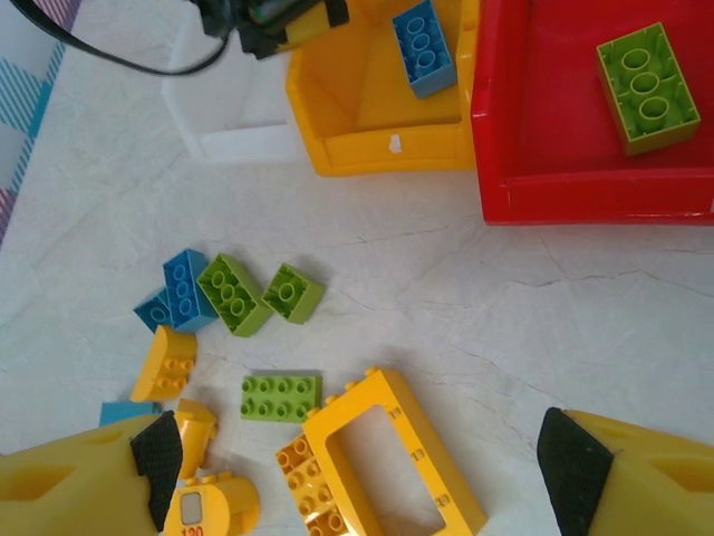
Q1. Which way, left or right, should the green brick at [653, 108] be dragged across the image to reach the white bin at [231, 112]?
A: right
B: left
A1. B

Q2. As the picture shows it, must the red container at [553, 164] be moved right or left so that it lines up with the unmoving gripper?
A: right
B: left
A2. B

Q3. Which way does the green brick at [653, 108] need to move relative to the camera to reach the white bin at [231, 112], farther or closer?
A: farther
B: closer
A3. A

